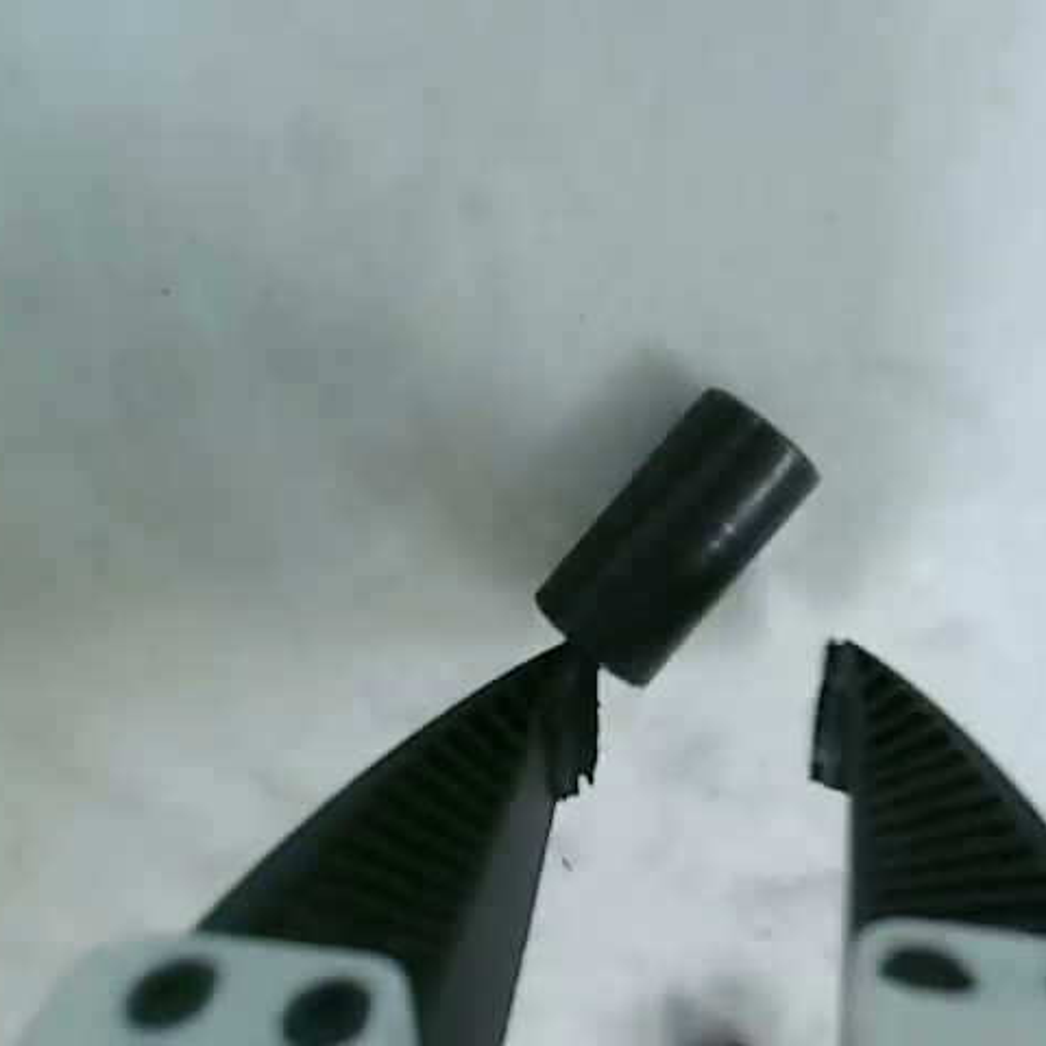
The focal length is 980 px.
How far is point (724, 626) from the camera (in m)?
0.130
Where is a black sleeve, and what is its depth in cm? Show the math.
Position in the image: (676, 534)
Edges: (579, 649), (770, 425)
Size in the image = sqrt((770 - 579)^2 + (649 - 425)^2) = 294 px
Physical size ≈ 3.4 cm
Depth = focal length * physical size / size in the image = 980 * 3.4 / 294 = 11.3 cm
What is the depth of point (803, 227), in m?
0.118
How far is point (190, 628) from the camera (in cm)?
12.3
